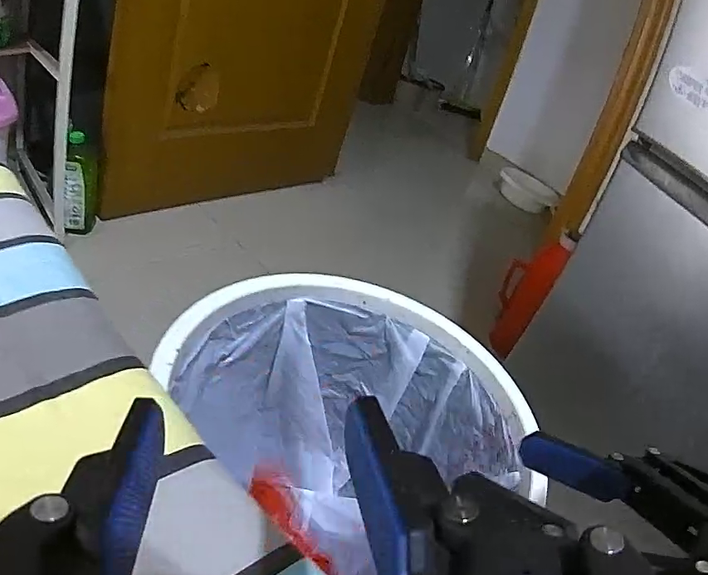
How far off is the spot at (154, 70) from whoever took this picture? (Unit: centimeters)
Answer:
96.7 cm
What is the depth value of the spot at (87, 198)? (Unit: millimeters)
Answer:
997 mm
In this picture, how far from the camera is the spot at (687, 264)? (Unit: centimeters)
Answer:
49.0 cm
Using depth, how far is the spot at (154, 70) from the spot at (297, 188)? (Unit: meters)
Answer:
0.669 m
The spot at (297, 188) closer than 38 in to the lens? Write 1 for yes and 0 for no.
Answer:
0
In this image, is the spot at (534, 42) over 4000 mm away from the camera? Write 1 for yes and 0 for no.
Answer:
0
